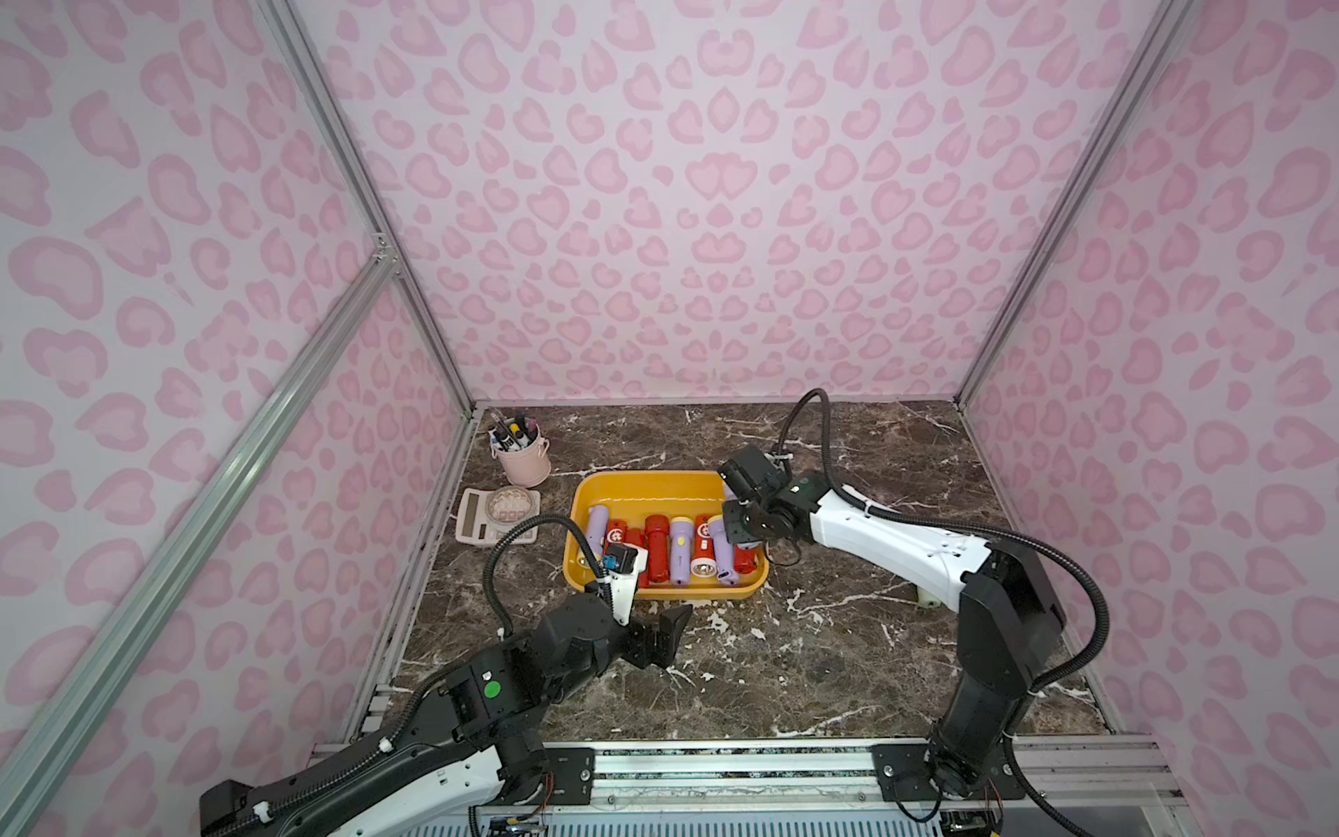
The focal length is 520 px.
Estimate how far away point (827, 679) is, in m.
0.838
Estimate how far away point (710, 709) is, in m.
0.811
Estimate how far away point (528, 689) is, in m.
0.539
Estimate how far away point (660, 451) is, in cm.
114.3
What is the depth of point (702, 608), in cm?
91.3
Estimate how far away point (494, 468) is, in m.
1.115
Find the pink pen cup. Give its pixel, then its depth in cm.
(526, 466), 105.5 cm
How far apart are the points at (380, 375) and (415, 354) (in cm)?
12.2
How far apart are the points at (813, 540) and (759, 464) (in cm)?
12.2
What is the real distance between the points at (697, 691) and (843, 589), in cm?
31.4
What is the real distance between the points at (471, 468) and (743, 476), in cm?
69.0
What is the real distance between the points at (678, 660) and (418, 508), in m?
0.636
